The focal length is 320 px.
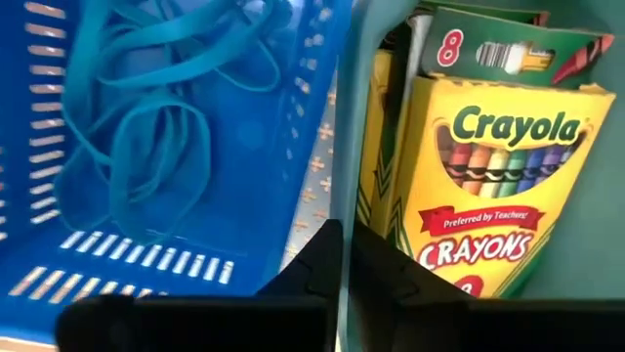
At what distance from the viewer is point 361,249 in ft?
0.27

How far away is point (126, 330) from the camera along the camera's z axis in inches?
1.40

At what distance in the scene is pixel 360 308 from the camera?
0.08 metres

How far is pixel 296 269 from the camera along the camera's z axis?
6.9cm

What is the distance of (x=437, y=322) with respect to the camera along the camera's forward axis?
4.3 cm

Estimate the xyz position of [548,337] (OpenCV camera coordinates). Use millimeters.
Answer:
(27, 18, 36)

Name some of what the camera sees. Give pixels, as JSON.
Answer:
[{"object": "teal basket", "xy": [596, 196]}, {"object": "blue basket", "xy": [59, 264]}]

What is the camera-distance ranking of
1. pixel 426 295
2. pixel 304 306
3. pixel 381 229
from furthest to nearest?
pixel 381 229
pixel 426 295
pixel 304 306

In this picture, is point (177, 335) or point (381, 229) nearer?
point (177, 335)

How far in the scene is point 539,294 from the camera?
0.14 meters

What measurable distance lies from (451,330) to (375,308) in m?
0.03

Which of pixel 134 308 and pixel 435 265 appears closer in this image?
pixel 134 308

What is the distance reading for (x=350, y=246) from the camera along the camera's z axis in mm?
90

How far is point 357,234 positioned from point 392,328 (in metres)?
0.03

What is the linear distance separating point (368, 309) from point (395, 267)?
15 mm

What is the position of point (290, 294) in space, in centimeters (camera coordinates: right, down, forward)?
(-0.4, 2.2, 5.9)

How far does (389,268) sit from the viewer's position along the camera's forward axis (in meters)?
0.07
